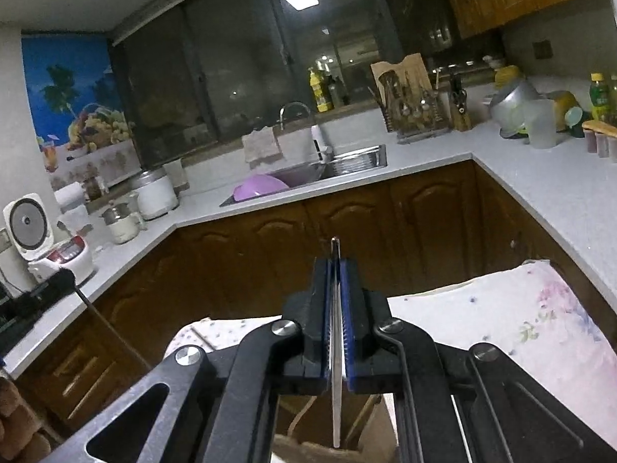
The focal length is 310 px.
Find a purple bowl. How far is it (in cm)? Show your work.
Position in the image: (260, 186)
Endpoints: (233, 191), (281, 180)
Size in pixels = sqrt((281 - 233)^2 + (191 - 180)^2) = 49 px
True size ≈ 25.8 cm
Depth = focal length * true size / size in pixels = 310 * 25.8 / 49 = 163.2 cm
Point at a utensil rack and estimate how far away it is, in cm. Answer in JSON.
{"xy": [413, 110], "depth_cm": 145.6}
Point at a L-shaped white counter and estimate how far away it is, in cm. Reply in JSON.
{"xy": [577, 202], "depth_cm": 53.8}
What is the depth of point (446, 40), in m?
1.60
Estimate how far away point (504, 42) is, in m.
1.51
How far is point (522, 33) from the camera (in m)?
1.25
